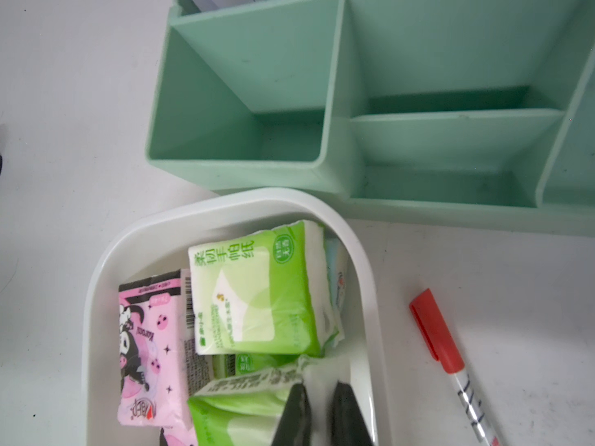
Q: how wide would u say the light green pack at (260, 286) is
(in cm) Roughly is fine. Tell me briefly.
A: I'd estimate 7 centimetres.
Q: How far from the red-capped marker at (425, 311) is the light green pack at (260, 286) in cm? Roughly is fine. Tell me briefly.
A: About 9 centimetres apart.
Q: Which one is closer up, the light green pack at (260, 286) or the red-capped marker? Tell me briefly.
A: The light green pack is closer.
